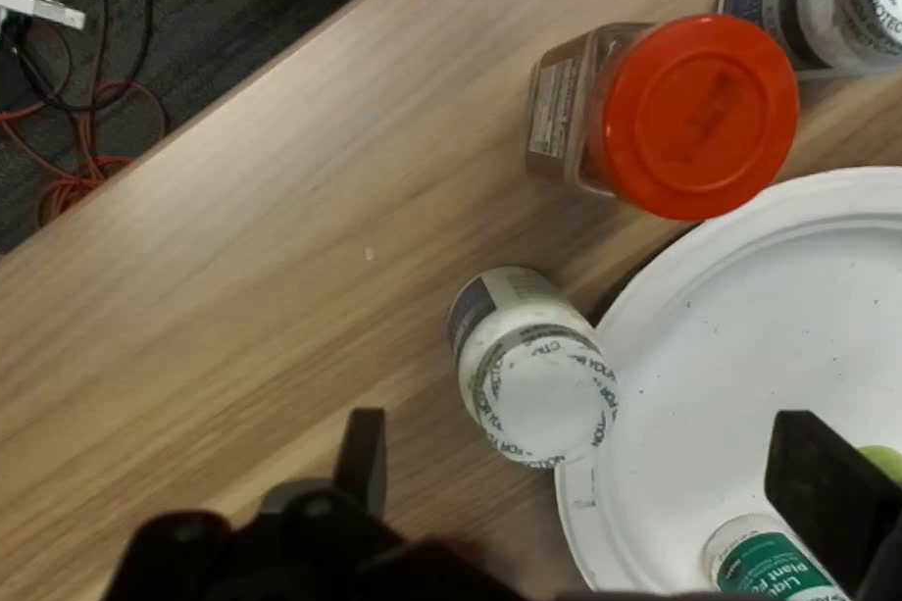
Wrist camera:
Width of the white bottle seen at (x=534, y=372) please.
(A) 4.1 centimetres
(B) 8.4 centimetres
(A) 4.1 centimetres
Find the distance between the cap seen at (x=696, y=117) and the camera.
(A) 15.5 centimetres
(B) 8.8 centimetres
(A) 15.5 centimetres
